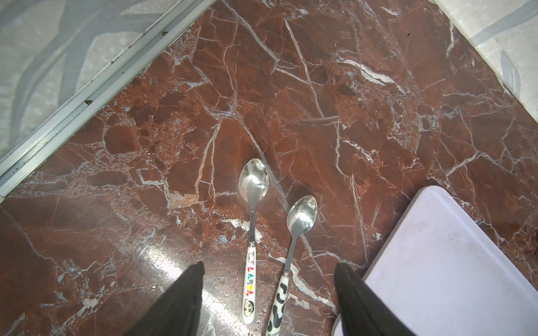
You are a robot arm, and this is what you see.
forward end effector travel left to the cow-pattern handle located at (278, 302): 71 mm
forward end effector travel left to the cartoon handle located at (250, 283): 78 mm
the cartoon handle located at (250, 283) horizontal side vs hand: left
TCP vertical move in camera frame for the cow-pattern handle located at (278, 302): down
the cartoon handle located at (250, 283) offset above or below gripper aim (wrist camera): down: 127 mm
